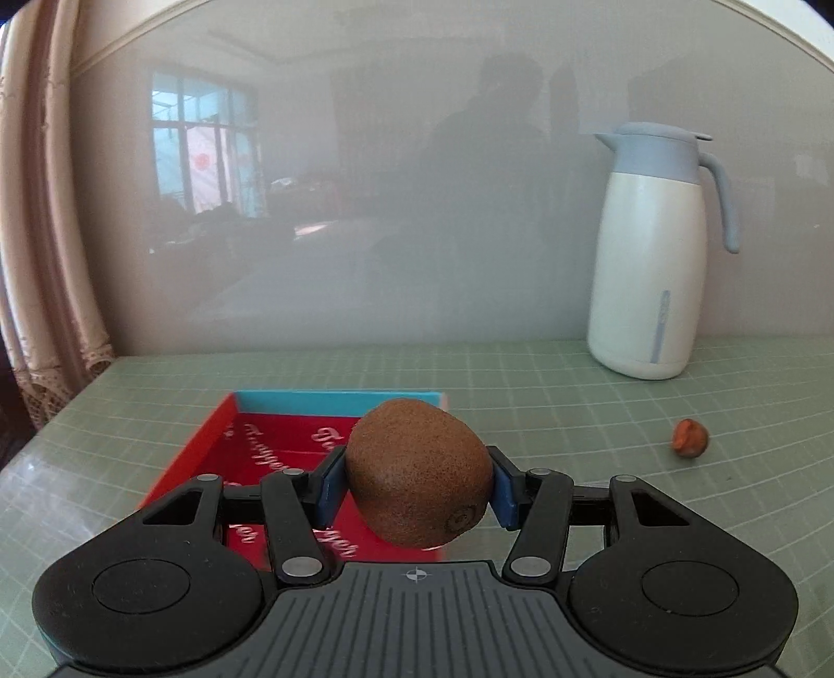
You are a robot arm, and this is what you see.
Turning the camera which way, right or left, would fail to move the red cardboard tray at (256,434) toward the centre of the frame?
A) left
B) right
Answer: B)
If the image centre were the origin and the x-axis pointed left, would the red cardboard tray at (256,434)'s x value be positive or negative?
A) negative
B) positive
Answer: B)
